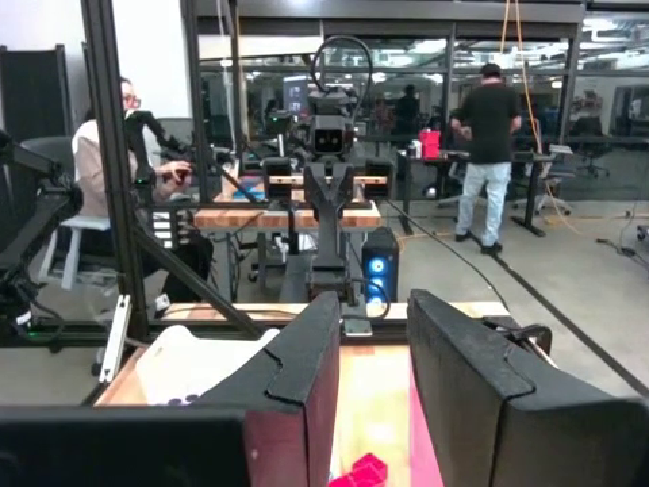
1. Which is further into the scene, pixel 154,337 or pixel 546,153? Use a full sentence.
Of pixel 154,337 and pixel 546,153, the more remote from the camera is pixel 546,153.
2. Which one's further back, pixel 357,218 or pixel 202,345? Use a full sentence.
In this photo, of pixel 357,218 and pixel 202,345, the more distant one is pixel 357,218.
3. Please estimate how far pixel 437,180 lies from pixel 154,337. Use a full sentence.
As the crow flies, pixel 437,180 to pixel 154,337 is 4.08 meters.
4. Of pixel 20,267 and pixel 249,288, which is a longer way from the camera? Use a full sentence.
Between pixel 20,267 and pixel 249,288, the object deeper in the scene is pixel 249,288.
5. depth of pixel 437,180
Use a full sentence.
Pixel 437,180 has a depth from the camera of 4.54 meters.
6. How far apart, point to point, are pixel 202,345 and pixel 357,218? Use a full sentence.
Measured point to point, pixel 202,345 and pixel 357,218 are 1.05 meters apart.
